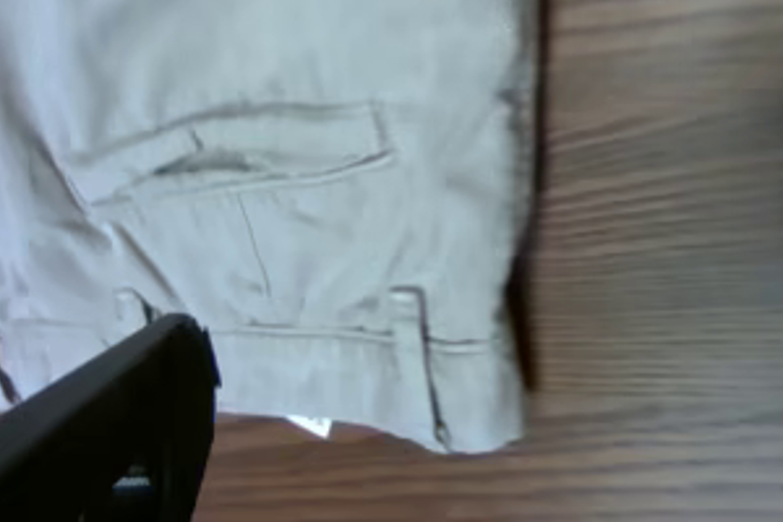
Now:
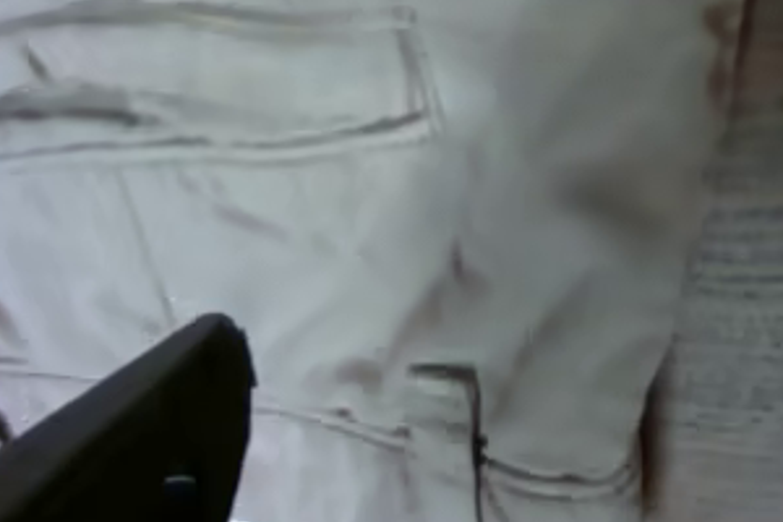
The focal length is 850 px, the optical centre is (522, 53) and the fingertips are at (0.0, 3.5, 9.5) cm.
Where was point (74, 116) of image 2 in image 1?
[215, 168]
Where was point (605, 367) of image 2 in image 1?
[481, 277]
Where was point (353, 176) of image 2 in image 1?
[356, 187]
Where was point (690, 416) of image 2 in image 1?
[549, 318]
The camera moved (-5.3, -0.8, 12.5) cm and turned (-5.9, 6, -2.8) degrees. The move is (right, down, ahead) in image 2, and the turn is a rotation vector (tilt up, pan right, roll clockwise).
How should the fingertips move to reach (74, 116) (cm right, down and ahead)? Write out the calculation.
Match in image 1: (215, 168)
Lens distortion: small
Without the rotation = (215, 168) rotated by (5.9, -6, 2.8) degrees = (110, 65)
Disparity in y = 65 - 116 = -51 px
Pixels from centre = 65 - 53 = 12 px
Depth = (focal length · move down - pixels from centre · move ahead) / disparity = (850 · (-0.8) - 12 · 12.5) / (-51) = (-680 - 150) / (-51) = -830 / (-51) = 16.3 cm
Right of the camera = (x - centre x) · depth / focal length = (74 - 522) · 16.3 / 850 = -8.6 cm
Down from the camera = (y - centre y) · depth / focal length = (116 - 53) · 16.3 / 850 = 1.2 cm
Offset = (right, down, depth) - fingertips = (-8.6, 1.2, 16.3) - (0.0, 3.5, 9.5) = (-8.6, -2.3, 6.8) cm
Between the fingers? no
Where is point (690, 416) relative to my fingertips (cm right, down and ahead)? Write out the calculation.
Match in image 1: (549, 318)
Lens distortion: small
Without the rotation = (549, 318) rotated by (5.9, -6, 2.8) degrees = (450, 224)
Disparity in x = 450 - 690 = -240 px
Pixels from centre = 450 - 522 = -72 px
Depth = (focal length · move right - pixels from centre · move ahead) / disparity = (850 · (-5.3) - (-72) · 12.5) / (-240) = (-4505 - (-900)) / (-240) = -3605 / (-240) = 15.0 cm
Right of the camera = (x - centre x) · depth / focal length = (690 - 522) · 15.0 / 850 = 3.0 cm
Down from the camera = (y - centre y) · depth / focal length = (416 - 53) · 15.0 / 850 = 6.4 cm
Offset = (right, down, depth) - fingertips = (3.0, 6.4, 15.0) - (0.0, 3.5, 9.5) = (3.0, 2.9, 5.5) cm
Between the fingers? no
